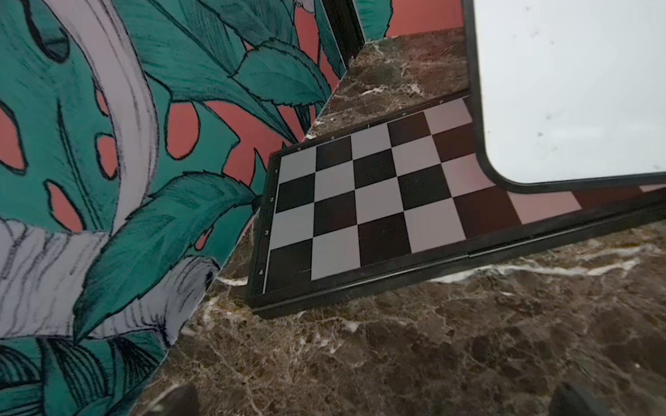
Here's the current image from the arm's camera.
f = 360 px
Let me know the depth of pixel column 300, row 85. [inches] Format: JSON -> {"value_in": 17.9}
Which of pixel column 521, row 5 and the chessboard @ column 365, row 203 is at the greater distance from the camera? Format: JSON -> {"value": "chessboard @ column 365, row 203"}
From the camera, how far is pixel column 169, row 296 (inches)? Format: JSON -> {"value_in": 12.9}
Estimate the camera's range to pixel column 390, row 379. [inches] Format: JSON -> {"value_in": 7.7}
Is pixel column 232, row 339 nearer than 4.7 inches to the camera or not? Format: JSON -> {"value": false}
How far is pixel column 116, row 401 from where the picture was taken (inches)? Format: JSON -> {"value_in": 11.7}
